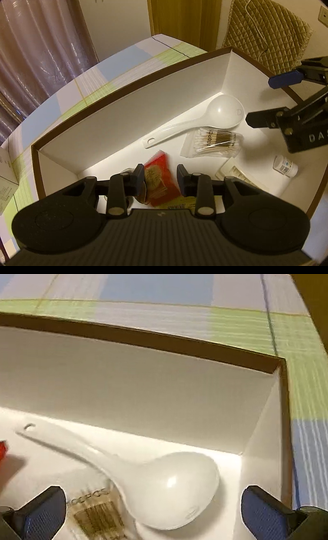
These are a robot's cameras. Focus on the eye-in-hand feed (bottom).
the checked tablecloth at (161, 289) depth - 454 millimetres
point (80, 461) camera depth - 282 millimetres
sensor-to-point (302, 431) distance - 315 millimetres
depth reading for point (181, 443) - 295 millimetres
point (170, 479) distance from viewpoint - 264 millimetres
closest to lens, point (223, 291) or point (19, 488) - Point (19, 488)
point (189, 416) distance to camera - 265 millimetres
